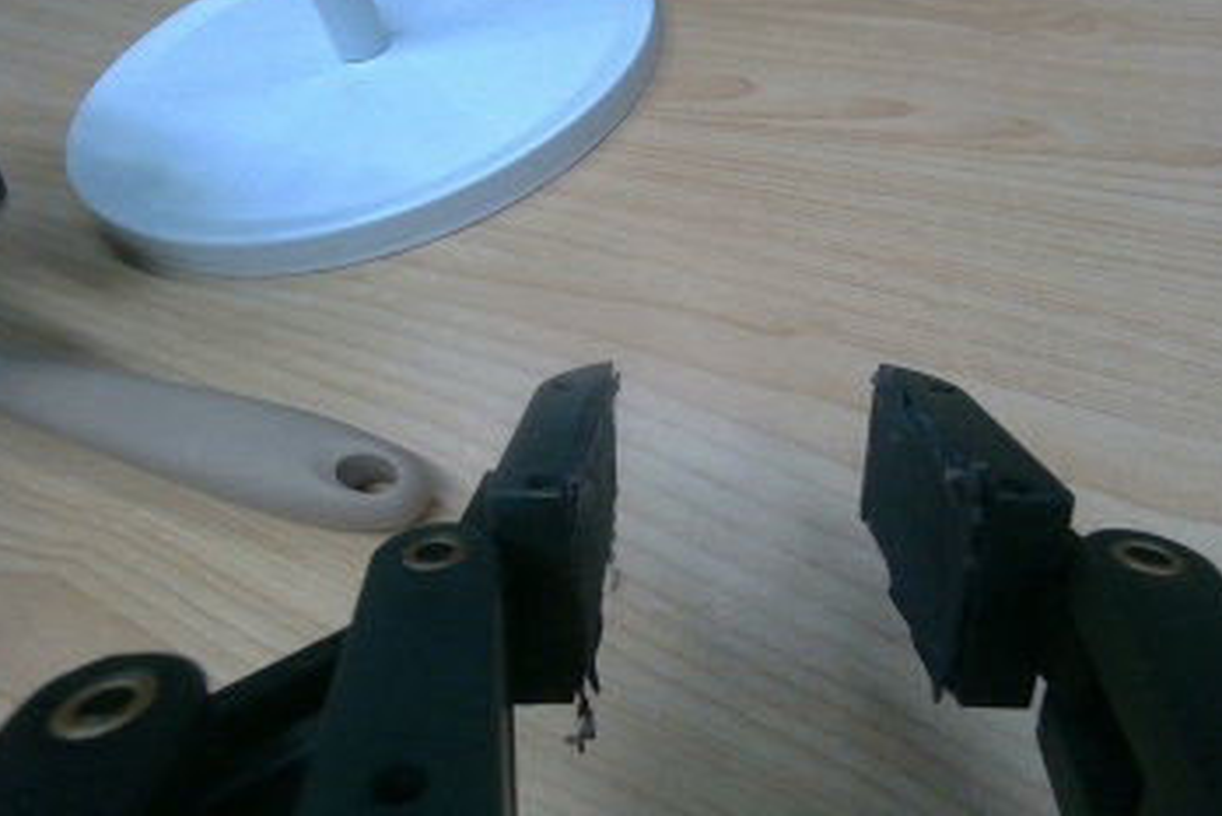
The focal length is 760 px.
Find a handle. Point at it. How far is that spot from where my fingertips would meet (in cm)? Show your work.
Where the fingertips would meet: pixel (727, 439), depth: about 11.2 cm
Handle: pixel (274, 457), depth: about 15.7 cm
Ahead = object depth - fingertip depth = 15.7 - 11.2 = 4.5 cm
Right of the fingertips: about -9.0 cm
Down from the fingertips: about 0.6 cm
Distance = sqrt(ahead^2 + right^2 + down^2) = sqrt(4.5^2 + (-9.0)^2 + 0.6^2) = 10.1 cm
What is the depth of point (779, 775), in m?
0.124
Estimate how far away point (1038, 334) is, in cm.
17.0
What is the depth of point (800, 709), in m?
0.130
